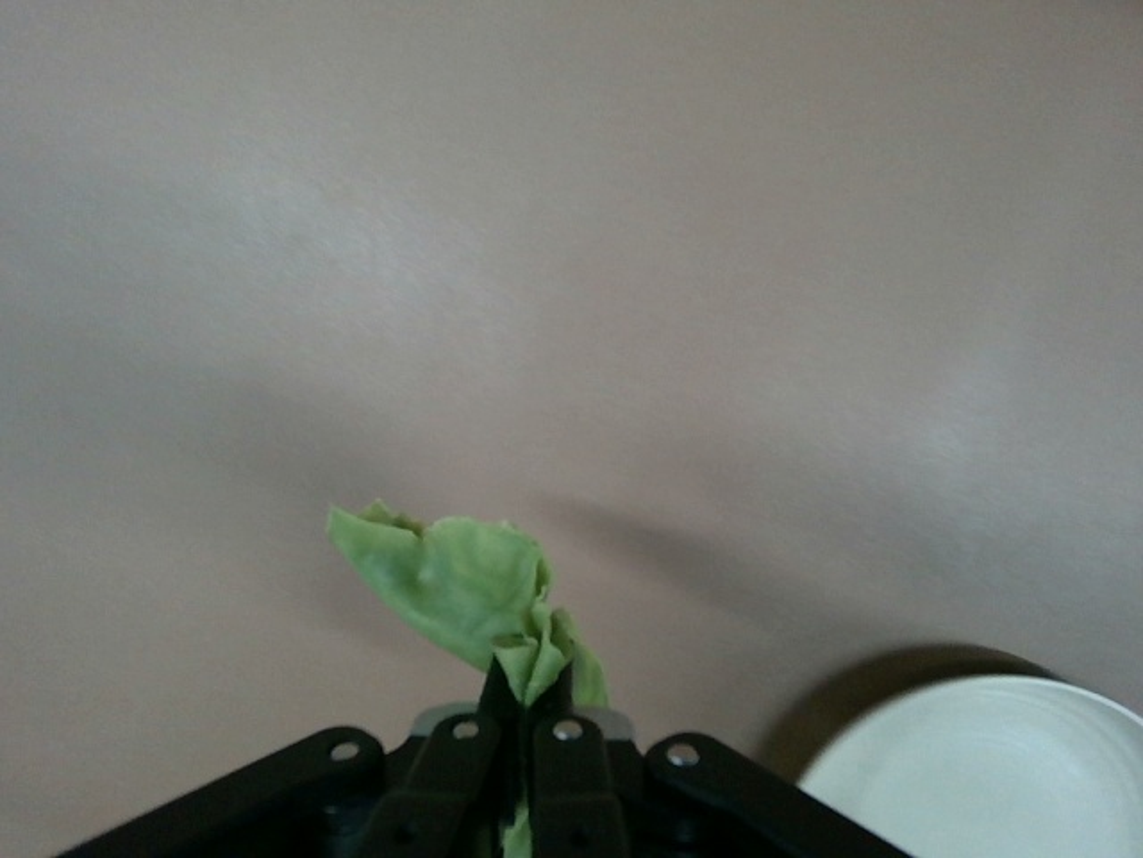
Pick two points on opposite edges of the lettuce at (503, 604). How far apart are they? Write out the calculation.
Actual size ~ 6.5 cm
Endpoints: (367, 510), (600, 671)
Size in pixels = sqrt((600 - 367)**2 + (671 - 510)**2) = 283 px
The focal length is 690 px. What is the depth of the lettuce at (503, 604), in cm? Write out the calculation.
Depth = focal length * actual size / size in pixels = 690 * 6.5 / 283 = 15.8 cm
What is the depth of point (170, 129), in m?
0.31
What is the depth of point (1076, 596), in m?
0.32
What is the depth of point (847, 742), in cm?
31.7
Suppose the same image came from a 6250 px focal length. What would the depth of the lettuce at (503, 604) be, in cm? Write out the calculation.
Depth = focal length * actual size / size in pixels = 6250 * 6.5 / 283 = 143.6 cm
